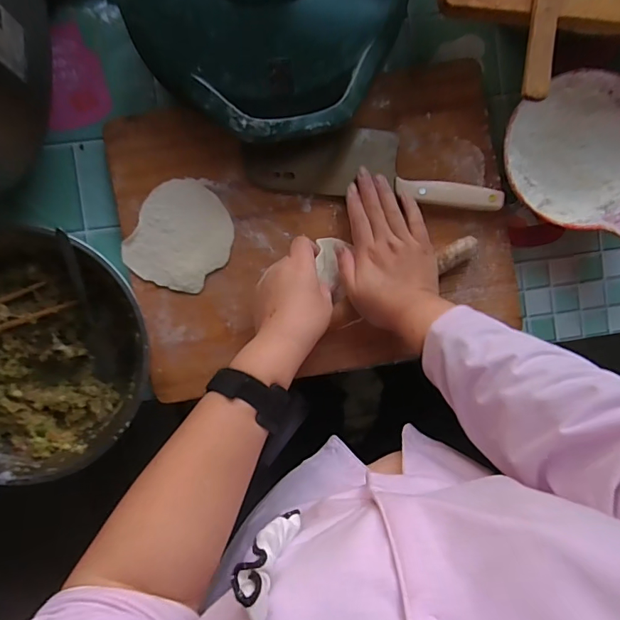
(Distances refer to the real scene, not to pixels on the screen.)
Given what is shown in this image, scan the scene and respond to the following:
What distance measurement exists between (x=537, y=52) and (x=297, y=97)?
0.714 feet

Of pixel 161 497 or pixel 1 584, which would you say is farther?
pixel 1 584

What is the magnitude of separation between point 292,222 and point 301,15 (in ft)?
0.653

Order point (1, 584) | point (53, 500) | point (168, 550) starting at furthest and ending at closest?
point (53, 500) > point (1, 584) > point (168, 550)

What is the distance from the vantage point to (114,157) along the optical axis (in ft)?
1.640

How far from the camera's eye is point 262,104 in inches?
17.21

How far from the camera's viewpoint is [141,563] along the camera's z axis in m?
0.290

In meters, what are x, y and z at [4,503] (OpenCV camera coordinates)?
(-0.423, 0.268, 0.627)

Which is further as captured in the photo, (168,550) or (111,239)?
(111,239)

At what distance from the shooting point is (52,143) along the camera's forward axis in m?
0.508

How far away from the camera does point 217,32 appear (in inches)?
16.59

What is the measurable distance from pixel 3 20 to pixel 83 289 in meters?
0.237

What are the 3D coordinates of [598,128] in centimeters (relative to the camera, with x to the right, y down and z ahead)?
(32.3, -20.4, 50.8)

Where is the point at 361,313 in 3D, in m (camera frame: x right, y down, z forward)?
(0.054, 0.003, 0.476)

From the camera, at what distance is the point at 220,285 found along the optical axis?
511 mm

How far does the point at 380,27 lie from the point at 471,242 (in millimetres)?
234

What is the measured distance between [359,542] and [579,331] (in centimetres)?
47.0

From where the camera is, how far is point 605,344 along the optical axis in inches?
63.33

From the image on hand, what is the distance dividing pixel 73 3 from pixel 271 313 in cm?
42.9

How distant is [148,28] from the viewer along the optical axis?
43.8 cm

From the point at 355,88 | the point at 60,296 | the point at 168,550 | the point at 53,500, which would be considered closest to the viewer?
the point at 168,550

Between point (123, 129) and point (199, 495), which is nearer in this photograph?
point (199, 495)

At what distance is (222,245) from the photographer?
507 mm
